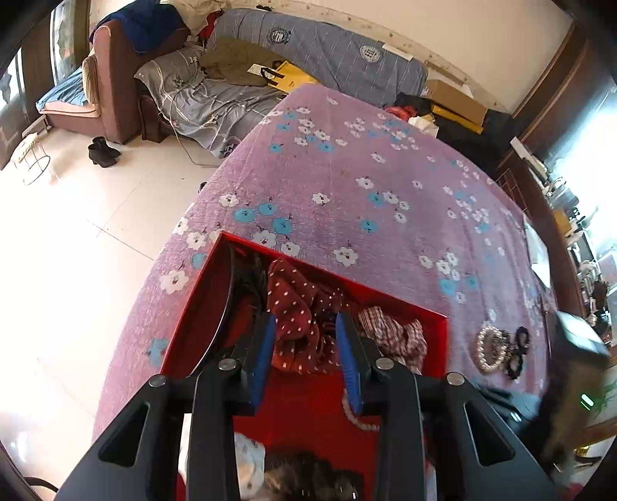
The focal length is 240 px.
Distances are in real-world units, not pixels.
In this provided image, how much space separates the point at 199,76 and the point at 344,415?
1598mm

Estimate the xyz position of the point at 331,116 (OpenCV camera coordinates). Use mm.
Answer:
(45, -269, 393)

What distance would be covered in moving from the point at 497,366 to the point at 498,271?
18.4 cm

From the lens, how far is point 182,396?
63mm

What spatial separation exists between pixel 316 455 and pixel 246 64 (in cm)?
162.3

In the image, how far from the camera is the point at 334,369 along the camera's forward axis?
6.30 inches

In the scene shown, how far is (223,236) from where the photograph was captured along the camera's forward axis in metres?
0.180

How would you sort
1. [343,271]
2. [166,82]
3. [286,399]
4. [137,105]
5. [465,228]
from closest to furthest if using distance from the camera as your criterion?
1. [286,399]
2. [343,271]
3. [465,228]
4. [166,82]
5. [137,105]

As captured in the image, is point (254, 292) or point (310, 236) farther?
point (310, 236)

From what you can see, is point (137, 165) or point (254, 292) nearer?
point (254, 292)

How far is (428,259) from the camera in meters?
0.289

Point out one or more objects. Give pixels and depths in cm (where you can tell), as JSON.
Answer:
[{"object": "black hairband", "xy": [235, 293], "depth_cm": 16.2}, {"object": "pearl bracelet", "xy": [489, 349]}, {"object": "red tray", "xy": [308, 397], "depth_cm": 16.9}, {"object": "plaid scrunchie", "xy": [393, 335], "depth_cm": 18.9}, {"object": "dark red dotted scrunchie", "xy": [296, 320], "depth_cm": 14.3}]

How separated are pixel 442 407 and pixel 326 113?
46.9 cm

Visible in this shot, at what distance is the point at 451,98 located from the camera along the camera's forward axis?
2.747ft

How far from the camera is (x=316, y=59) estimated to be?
1057 millimetres

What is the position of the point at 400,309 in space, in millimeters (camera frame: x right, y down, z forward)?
(88, 49, 207)

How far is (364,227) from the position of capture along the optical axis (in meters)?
0.279

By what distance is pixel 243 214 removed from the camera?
234mm
